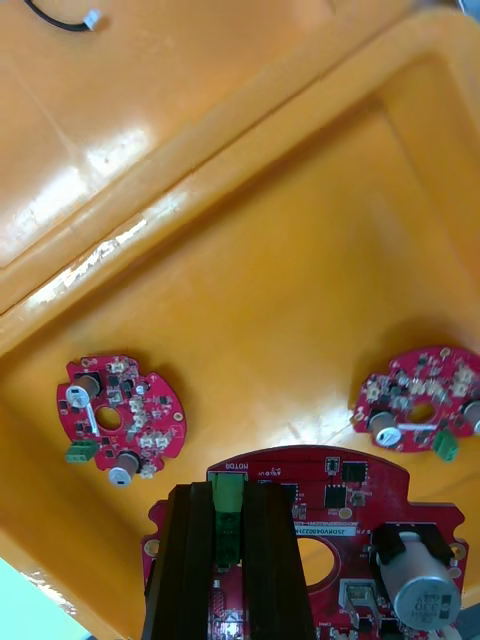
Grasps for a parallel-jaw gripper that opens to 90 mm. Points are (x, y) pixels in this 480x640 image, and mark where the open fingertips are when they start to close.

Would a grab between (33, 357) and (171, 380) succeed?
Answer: No

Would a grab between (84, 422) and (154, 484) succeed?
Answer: Yes

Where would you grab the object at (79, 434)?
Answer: [[63, 391], [196, 417]]

